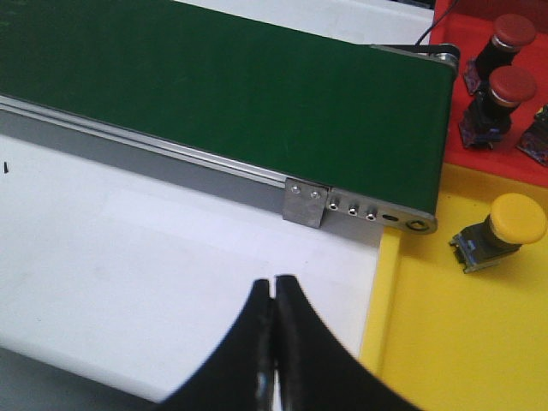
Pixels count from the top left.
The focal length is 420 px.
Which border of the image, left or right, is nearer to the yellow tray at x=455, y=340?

right

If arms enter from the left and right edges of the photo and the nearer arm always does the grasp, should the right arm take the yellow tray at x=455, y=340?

yes

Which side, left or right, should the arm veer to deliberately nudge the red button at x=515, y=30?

right

